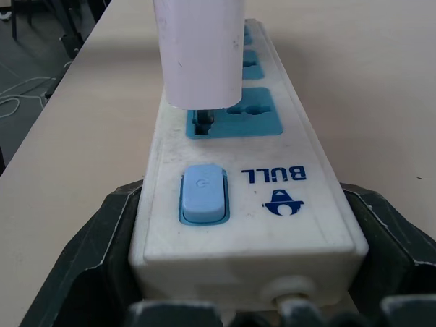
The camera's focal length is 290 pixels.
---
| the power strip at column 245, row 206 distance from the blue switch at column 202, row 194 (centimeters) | 1 |
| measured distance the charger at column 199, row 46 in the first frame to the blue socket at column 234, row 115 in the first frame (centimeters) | 4 |
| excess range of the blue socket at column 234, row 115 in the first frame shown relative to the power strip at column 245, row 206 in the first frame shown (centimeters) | 3 |
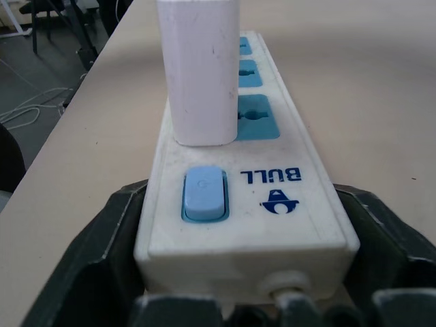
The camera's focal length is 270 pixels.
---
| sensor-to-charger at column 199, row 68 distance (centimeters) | 7 |
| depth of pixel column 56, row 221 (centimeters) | 12 |
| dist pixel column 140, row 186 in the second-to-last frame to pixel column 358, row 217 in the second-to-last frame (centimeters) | 6 |
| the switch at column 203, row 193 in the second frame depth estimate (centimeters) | 7 |
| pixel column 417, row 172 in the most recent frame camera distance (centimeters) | 12 |
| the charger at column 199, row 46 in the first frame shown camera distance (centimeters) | 7 |
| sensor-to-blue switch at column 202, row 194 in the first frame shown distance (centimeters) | 7 |
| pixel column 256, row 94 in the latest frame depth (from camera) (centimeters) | 12 |
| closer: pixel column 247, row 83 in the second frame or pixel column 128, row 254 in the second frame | pixel column 128, row 254 in the second frame |
